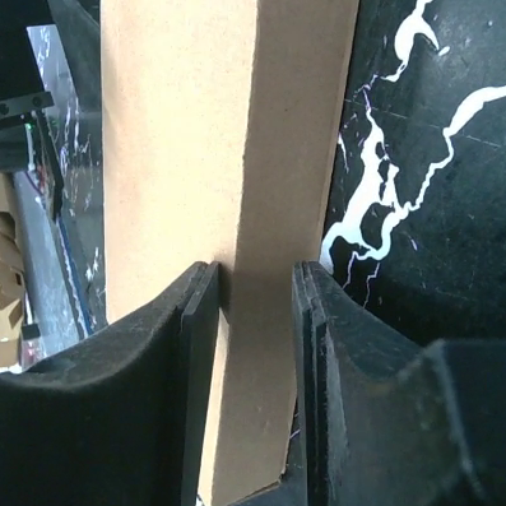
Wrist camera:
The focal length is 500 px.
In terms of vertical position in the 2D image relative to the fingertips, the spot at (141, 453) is further down.
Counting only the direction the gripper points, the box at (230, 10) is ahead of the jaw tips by 36 mm.
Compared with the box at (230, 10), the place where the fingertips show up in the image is lower.
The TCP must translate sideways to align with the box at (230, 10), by 5 mm to the left.
